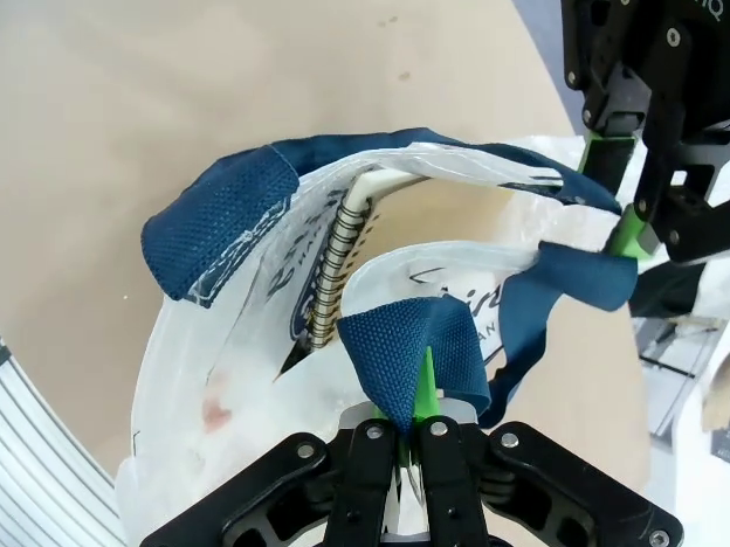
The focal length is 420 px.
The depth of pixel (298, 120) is 13.3 in.
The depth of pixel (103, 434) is 10.8 in.
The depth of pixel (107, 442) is 10.9 in.
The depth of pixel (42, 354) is 10.1 in.
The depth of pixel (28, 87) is 9.3 in.
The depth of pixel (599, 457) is 21.0 in.
